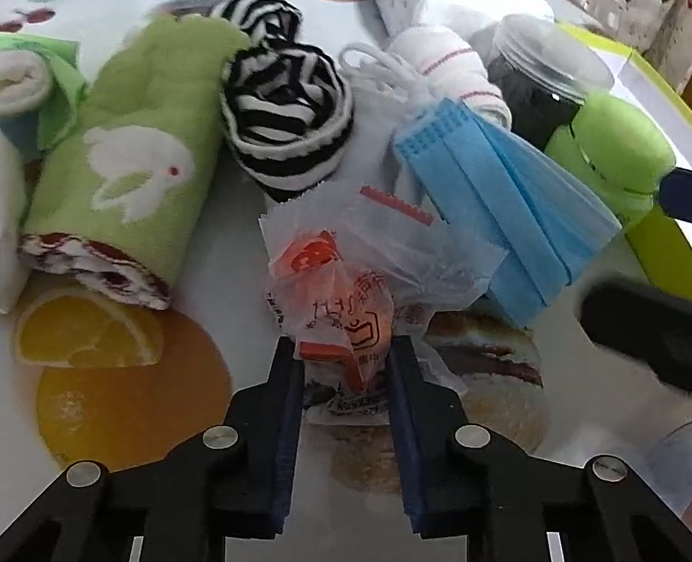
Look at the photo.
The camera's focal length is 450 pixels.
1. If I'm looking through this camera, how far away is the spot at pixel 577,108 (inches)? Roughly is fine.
7 inches.
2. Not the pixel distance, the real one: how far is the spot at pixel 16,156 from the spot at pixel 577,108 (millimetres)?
I get 231 millimetres.
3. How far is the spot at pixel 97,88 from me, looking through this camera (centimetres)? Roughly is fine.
Somewhere near 13 centimetres.
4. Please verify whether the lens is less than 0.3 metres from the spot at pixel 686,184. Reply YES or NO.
YES.
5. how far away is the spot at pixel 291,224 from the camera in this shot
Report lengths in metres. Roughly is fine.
About 0.11 metres from the camera.
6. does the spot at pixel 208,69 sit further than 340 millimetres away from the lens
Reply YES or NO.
NO.
